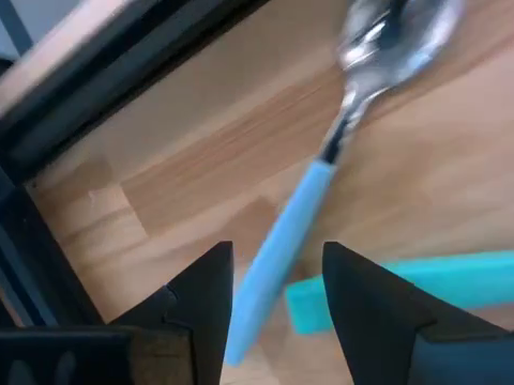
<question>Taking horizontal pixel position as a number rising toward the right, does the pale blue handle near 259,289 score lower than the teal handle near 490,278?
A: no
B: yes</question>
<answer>B</answer>
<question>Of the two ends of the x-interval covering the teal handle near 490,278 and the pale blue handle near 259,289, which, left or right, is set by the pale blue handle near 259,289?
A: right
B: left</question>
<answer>B</answer>
